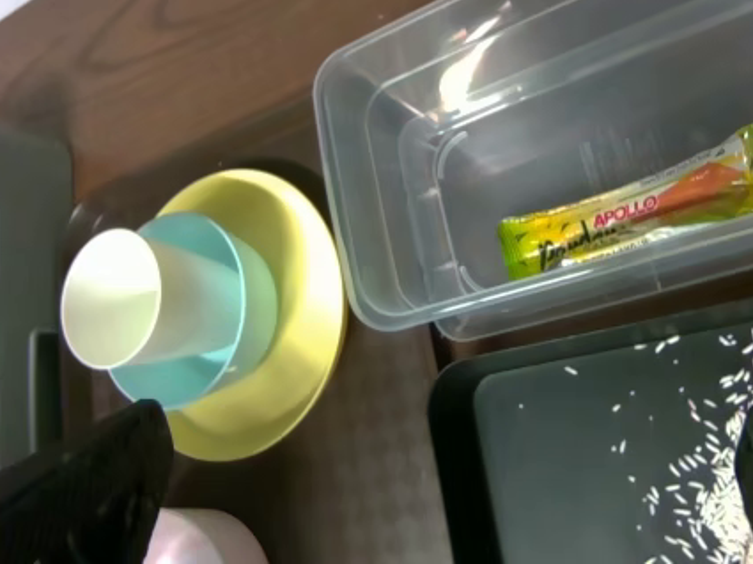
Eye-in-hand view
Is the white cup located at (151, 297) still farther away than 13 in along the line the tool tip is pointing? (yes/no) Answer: no
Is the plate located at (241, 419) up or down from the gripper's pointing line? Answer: down
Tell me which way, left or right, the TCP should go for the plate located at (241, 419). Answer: left
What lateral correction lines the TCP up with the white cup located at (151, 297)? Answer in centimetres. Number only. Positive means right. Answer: -16.5
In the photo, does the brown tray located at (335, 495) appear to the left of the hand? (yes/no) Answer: yes
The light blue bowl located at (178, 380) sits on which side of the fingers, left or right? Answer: left
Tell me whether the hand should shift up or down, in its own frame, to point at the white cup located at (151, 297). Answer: down
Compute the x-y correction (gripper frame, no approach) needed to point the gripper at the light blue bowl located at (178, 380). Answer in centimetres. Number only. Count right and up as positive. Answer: [-16.8, -15.4]
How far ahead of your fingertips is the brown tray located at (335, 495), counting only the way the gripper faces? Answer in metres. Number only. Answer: 0.171
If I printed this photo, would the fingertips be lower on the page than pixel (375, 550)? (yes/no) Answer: no
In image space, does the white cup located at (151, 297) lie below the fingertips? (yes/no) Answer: no
